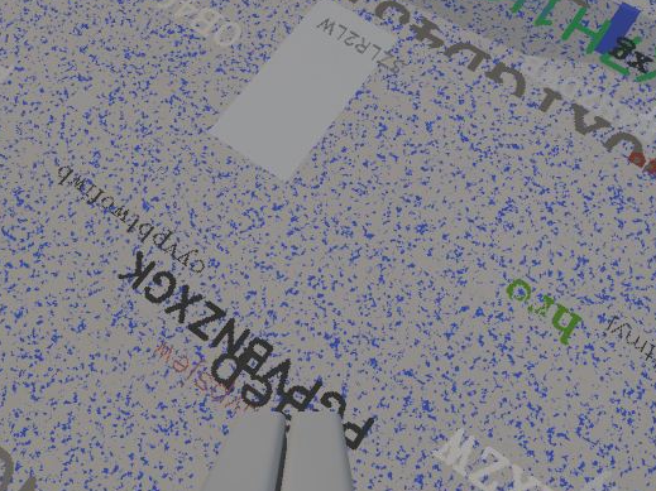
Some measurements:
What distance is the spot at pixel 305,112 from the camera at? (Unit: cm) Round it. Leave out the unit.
24
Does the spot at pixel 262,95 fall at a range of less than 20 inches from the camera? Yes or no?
yes
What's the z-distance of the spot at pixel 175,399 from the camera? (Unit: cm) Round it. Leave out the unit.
21
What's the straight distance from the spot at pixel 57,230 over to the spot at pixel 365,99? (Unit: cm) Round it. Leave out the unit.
13
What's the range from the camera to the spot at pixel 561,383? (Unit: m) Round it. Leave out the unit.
0.21
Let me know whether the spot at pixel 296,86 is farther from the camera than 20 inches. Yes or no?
no
